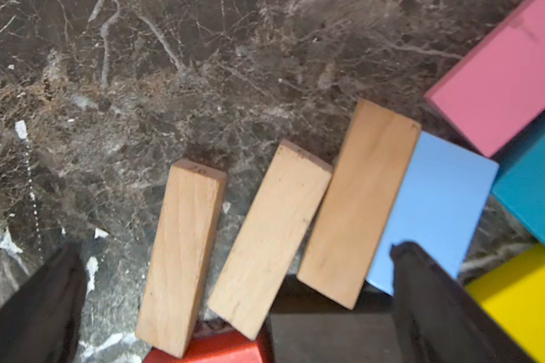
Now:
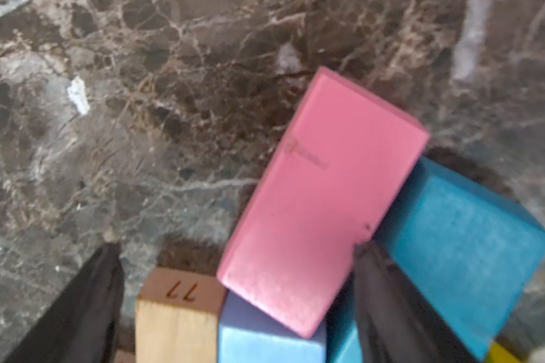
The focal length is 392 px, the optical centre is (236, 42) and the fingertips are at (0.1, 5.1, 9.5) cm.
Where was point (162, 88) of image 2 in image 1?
out of view
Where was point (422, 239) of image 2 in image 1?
out of view
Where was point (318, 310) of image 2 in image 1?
[502, 138]
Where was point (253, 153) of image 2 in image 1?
[464, 38]
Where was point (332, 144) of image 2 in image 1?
out of view
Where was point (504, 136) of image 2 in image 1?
out of view
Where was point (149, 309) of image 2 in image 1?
[370, 107]
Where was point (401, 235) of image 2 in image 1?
out of view
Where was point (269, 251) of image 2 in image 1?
[474, 88]
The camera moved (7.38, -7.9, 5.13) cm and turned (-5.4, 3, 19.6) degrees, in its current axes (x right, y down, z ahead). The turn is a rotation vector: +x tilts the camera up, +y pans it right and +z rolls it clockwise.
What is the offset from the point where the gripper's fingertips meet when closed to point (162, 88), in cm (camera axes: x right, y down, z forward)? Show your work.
Match in image 1: out of view, so can't triangulate
Estimated depth ≈ 12.0 cm
Right of the camera = (x - centre x) * depth / focal length = (162 - 236) * 12.0 / 392 = -2.3 cm
Down from the camera = (y - centre y) * depth / focal length = (88 - 42) * 12.0 / 392 = 1.4 cm
Offset = (right, down, depth) - fingertips = (-2.3, 1.4, 12.0) - (0.1, 5.1, 9.5) = (-2.4, -3.7, 2.5) cm
Between the fingers? no
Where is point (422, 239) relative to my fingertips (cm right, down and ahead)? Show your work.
Match in image 1: out of view, so can't triangulate
Estimated depth ≈ 9.5 cm
Right of the camera ≈ 4.5 cm
Down from the camera ≈ 4.5 cm
Offset = (right, down, depth) - fingertips = (4.5, 4.5, 9.5) - (0.1, 5.1, 9.5) = (4.4, -0.6, 0.0) cm
Between the fingers? maybe
